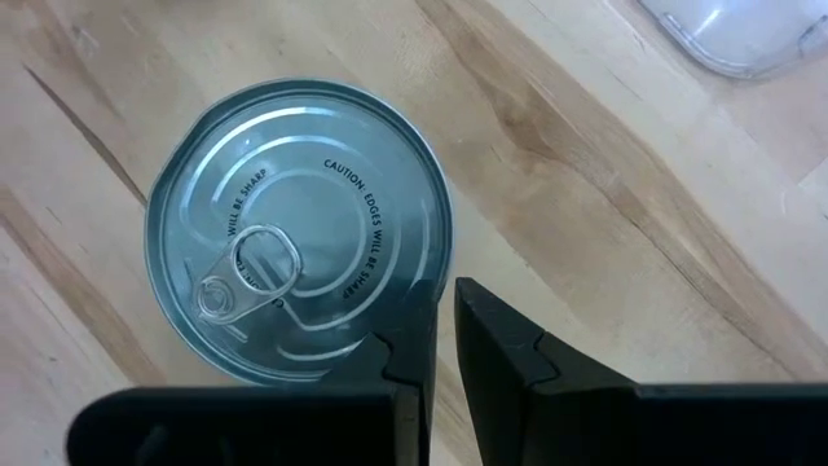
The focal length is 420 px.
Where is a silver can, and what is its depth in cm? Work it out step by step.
Location: (298, 233)
Edges: (163, 310), (421, 137)
Size in the image = sqrt((421 - 163)**2 + (310 - 137)**2) = 311 px
Real size ~ 9.3 cm
Distance = focal length * real size / size in the image = 420 * 9.3 / 311 = 12.6 cm
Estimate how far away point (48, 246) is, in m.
0.151
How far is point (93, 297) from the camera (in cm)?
15.0
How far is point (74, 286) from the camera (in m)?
0.150
